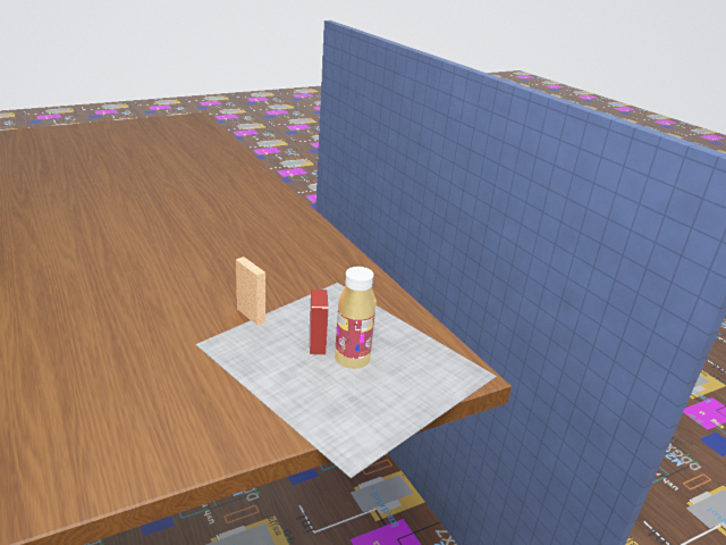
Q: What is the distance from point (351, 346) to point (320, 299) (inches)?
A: 2.6
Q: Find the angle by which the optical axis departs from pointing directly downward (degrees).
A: 60
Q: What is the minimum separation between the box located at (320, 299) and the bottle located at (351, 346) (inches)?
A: 0.4
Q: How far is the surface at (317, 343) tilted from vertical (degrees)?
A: 0
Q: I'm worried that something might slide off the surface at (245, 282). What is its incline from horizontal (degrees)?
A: 90
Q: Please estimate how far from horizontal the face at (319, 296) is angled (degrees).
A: 0
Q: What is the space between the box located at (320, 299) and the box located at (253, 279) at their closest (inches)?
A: 2.4
